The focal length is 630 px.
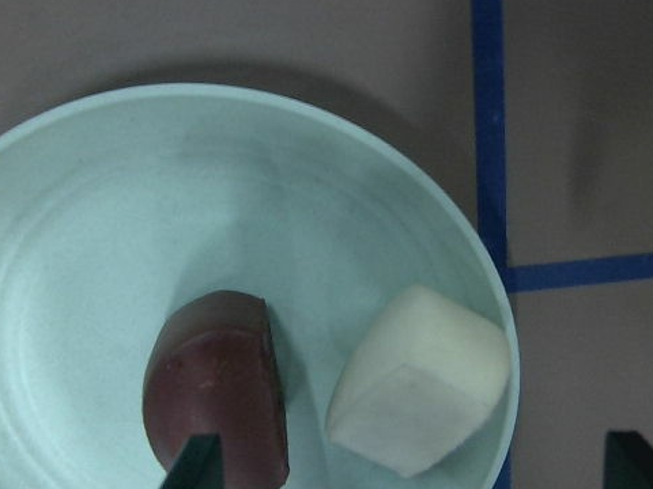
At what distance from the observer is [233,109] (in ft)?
0.588

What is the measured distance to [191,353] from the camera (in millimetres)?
184

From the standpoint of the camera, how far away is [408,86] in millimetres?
196

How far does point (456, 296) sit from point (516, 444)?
7.6cm

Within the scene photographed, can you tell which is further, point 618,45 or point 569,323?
point 569,323

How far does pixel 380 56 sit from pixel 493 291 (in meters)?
0.081

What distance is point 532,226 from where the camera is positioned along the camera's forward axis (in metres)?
0.211

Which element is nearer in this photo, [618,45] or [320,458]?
[618,45]

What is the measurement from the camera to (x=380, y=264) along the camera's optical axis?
0.211 m

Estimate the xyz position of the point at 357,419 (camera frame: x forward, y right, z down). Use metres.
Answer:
(0.189, 0.009, 0.052)

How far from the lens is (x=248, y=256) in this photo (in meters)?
0.212

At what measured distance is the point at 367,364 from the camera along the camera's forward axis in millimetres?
189

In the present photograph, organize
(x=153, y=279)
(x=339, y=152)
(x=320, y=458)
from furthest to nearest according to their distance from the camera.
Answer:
(x=320, y=458) → (x=153, y=279) → (x=339, y=152)

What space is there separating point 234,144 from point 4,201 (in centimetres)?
7.1

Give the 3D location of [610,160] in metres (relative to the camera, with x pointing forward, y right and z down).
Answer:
(0.204, 0.095, -0.028)

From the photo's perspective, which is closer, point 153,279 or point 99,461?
point 153,279

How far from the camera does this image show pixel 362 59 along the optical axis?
0.194 meters

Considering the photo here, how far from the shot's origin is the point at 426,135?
0.201 meters

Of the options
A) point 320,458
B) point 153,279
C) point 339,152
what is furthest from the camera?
point 320,458

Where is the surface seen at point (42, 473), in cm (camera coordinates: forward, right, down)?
(23.5, -10.1, 8.2)

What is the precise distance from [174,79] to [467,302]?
0.116 m

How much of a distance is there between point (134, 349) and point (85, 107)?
88 millimetres

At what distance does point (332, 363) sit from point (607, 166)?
11.6 centimetres
